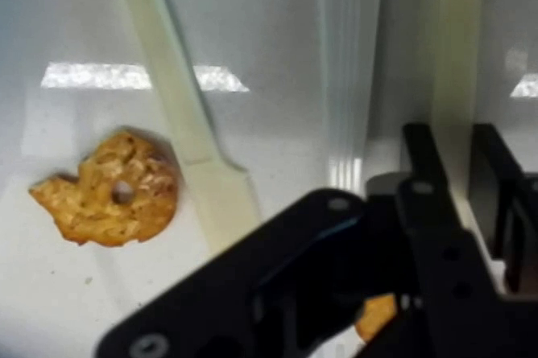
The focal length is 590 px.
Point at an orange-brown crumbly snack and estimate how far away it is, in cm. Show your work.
Position in the image: (111, 209)
Endpoints: (87, 157), (141, 241)
Span in pixels = sqrt((141 - 87)^2 + (241 - 157)^2) = 100 px
Actual span: about 2.9 cm
Depth = focal length * actual span / span in pixels = 590 * 2.9 / 100 = 17.1 cm
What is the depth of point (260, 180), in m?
0.17
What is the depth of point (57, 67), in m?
0.16
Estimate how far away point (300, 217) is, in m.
0.11
